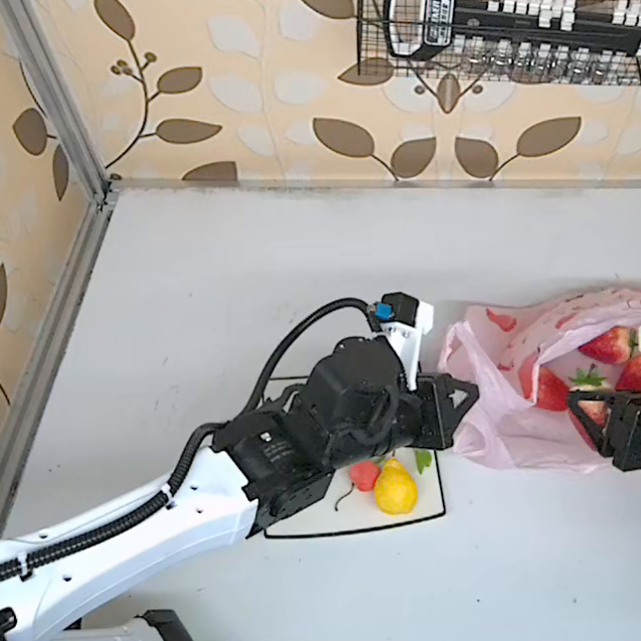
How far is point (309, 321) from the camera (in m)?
0.753
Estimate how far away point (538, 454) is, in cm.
83.6
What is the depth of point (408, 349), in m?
0.695
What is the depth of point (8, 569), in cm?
43.9
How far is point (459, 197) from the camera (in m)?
1.232
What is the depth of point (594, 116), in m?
1.164
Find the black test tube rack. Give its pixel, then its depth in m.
(516, 31), 0.866 m
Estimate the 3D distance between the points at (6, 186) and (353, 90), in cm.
50.4
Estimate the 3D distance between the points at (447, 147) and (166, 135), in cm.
46.2
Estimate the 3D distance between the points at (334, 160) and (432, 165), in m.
0.167
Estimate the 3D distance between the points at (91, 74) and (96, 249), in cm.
27.2
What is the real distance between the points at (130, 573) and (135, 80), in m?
0.828
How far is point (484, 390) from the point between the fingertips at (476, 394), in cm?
1.3
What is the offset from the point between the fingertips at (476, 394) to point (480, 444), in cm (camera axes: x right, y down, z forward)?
0.3, 5.1, -0.8
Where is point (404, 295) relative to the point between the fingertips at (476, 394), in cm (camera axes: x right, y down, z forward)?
-7.5, -10.5, -5.4
